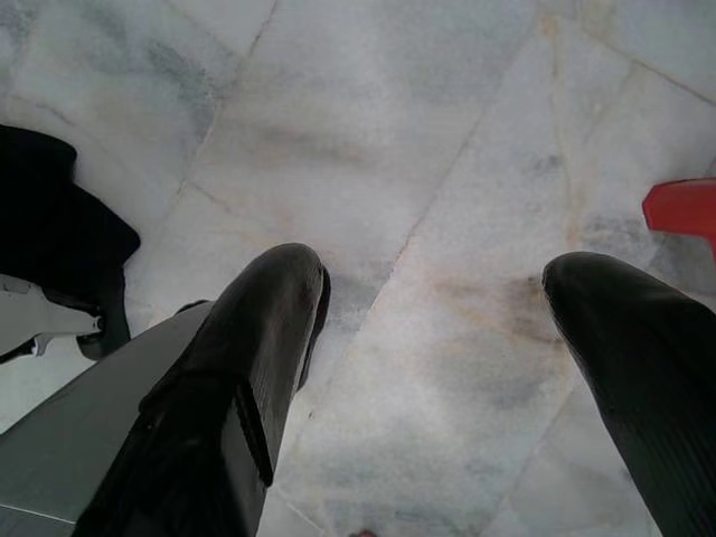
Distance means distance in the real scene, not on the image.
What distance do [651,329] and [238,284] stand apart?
79 mm

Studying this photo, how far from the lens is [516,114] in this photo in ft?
1.949

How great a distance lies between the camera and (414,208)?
0.612 m

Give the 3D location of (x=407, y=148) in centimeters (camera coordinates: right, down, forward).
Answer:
(6.6, -15.4, 60.2)

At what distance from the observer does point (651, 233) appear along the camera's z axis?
611 mm

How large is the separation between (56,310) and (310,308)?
0.556m

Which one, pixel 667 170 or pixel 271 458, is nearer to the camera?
pixel 271 458

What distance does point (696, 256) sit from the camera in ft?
2.021

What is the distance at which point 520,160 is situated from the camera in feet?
1.974

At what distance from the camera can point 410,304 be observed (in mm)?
631

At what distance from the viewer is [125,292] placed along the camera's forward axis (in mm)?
635

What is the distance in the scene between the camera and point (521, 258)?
61.9 centimetres

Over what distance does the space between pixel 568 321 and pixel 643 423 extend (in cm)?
2.6

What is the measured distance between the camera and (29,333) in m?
0.507

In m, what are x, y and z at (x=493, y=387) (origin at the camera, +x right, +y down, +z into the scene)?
(0.193, 0.175, 0.644)

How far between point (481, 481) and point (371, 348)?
0.258 metres

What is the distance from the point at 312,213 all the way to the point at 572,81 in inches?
15.00

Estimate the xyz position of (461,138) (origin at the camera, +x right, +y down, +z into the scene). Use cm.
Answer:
(13.7, -16.7, 59.9)

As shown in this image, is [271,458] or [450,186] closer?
[271,458]

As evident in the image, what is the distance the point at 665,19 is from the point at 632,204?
23.4 cm
